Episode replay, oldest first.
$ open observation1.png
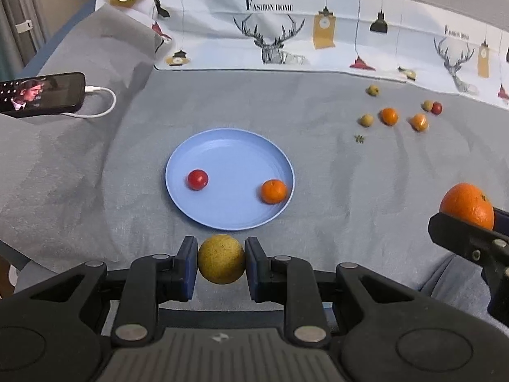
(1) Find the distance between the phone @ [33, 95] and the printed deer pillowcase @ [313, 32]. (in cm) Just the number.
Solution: 68.9
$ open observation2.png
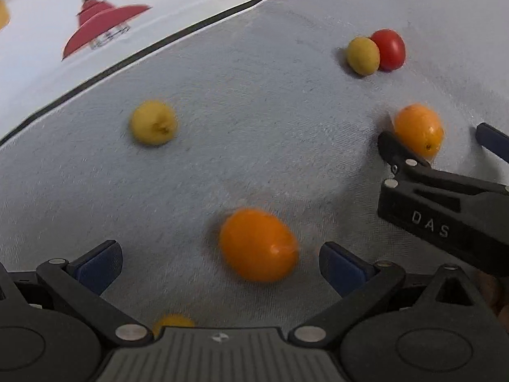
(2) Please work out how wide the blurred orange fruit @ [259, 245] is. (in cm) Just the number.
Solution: 4.1
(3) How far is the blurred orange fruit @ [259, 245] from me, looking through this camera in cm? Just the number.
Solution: 13.4
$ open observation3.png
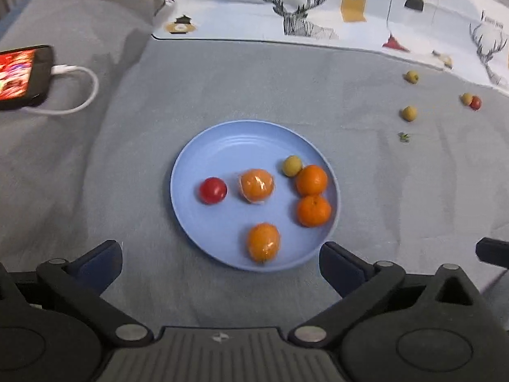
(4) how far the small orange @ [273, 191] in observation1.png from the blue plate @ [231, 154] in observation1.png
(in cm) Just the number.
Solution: 10.8
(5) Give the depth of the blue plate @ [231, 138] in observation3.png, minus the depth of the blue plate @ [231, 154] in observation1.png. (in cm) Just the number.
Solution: -11.7
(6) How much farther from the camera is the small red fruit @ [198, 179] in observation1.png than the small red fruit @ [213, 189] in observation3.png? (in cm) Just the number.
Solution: 11.9
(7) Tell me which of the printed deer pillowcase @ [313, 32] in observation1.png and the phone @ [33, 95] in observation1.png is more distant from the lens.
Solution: printed deer pillowcase
